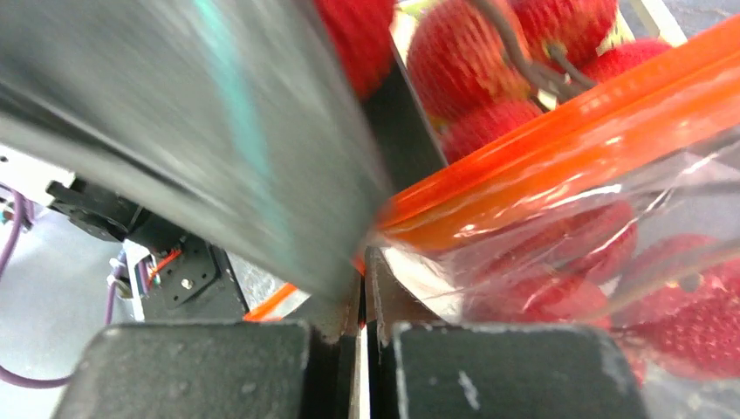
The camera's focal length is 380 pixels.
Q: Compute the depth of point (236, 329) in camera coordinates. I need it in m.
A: 0.034 meters
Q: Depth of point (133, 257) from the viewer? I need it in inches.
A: 19.2 inches
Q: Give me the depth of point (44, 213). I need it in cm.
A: 62.3 centimeters
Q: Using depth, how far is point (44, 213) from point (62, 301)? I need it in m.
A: 0.215 meters
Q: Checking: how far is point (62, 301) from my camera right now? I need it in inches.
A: 19.6 inches
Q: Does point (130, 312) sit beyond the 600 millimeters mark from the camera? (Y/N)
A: N
